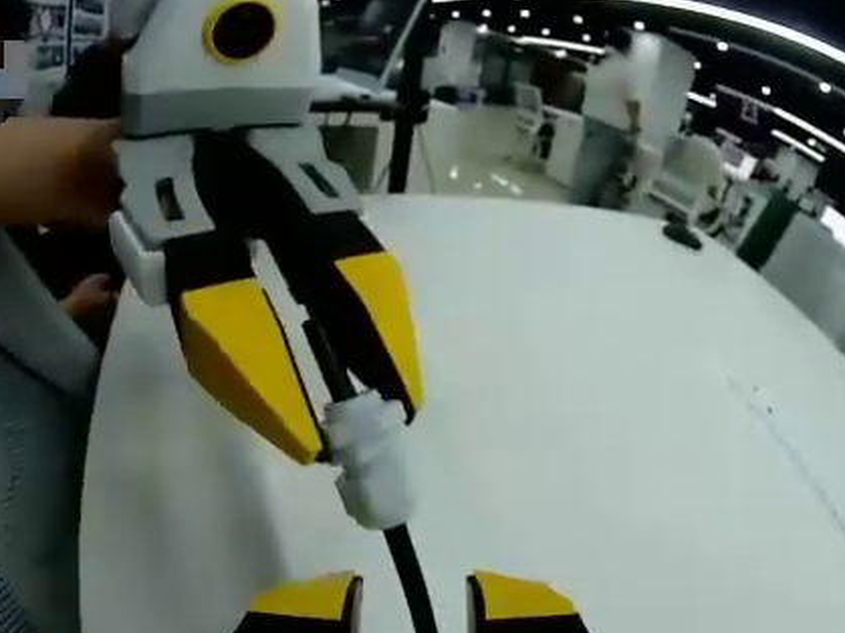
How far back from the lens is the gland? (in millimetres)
The gland sits about 93 mm away.
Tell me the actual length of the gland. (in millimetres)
Best guess, 32 mm.
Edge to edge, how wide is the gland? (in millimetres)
That'd be about 16 mm.
